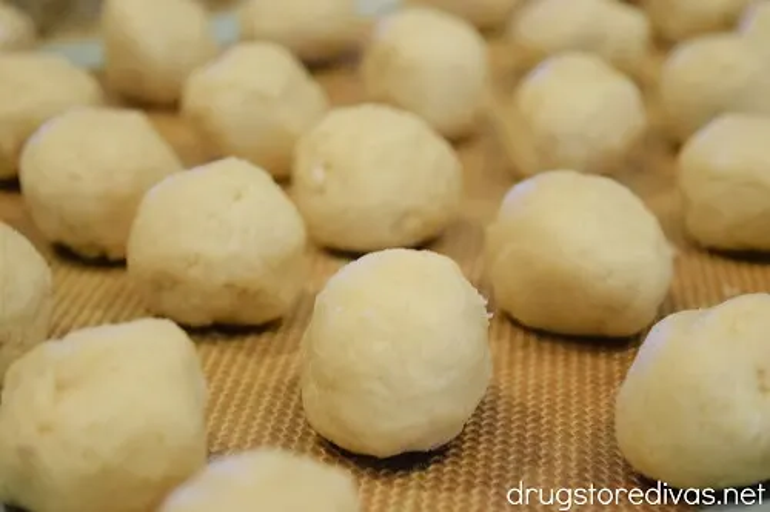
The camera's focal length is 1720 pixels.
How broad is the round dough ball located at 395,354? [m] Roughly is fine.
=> 0.03
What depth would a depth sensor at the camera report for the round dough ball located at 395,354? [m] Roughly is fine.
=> 0.25
